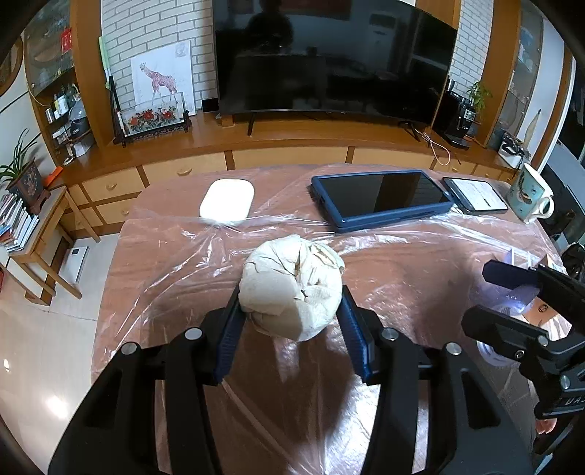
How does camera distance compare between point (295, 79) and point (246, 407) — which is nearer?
point (246, 407)

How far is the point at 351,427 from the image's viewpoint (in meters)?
0.098

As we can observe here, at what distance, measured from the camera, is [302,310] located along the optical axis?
3.89 inches

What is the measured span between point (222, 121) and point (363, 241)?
105.3 centimetres

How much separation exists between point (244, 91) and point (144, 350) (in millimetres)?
1073

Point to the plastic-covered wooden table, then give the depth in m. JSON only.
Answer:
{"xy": [420, 262], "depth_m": 0.177}

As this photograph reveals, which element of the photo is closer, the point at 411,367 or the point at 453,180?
the point at 411,367

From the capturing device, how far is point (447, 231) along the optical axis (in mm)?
201

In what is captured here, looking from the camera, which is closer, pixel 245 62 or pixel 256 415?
pixel 256 415

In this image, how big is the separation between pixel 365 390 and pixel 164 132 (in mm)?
1293

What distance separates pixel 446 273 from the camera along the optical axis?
0.170 meters

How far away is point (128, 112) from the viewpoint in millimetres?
828

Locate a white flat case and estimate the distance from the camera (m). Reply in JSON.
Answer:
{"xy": [226, 201], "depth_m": 0.188}

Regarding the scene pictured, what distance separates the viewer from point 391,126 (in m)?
1.123

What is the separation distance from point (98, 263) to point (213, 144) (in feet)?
3.438

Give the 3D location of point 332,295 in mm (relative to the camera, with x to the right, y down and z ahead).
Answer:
(20, 27, 105)

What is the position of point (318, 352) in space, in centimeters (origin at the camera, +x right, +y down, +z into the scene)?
(1.8, 7.4, 13.1)

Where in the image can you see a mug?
[531,197]

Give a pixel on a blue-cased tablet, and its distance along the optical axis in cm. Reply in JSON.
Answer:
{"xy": [380, 199], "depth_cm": 19.9}

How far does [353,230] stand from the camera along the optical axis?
0.188 meters

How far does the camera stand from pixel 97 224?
1.068m
